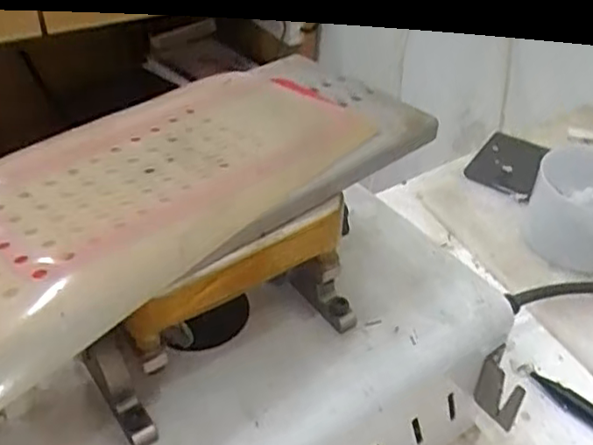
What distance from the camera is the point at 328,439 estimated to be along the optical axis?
0.207m

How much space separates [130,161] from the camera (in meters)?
0.192

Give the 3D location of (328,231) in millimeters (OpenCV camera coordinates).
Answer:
(10, 3, 192)

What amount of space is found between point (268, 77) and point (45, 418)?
14.5 centimetres

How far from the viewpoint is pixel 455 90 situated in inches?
34.72

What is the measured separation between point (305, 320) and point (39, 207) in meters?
0.103

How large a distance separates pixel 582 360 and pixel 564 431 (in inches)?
1.83

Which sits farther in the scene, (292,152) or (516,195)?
(516,195)

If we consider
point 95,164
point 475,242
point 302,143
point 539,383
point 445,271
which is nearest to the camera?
point 95,164

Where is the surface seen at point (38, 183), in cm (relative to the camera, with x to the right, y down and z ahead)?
(-7.3, -1.1, 17.6)

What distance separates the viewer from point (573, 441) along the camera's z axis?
0.960ft

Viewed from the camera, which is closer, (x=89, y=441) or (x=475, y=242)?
(x=89, y=441)

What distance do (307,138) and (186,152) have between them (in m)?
0.041

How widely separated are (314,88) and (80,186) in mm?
98

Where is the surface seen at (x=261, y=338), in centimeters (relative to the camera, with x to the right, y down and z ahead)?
(-1.3, 4.2, 22.7)

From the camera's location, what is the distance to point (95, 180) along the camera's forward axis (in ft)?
0.593

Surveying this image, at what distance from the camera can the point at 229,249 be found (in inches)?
6.62

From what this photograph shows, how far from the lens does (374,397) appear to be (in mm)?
216

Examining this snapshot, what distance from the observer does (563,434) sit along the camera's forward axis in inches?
11.63

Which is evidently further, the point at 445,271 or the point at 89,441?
the point at 445,271

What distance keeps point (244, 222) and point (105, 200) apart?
0.137 feet

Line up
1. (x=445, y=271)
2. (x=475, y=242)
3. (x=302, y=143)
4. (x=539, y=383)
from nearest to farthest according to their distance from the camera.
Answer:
1. (x=302, y=143)
2. (x=445, y=271)
3. (x=539, y=383)
4. (x=475, y=242)

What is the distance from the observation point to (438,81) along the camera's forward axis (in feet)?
2.820
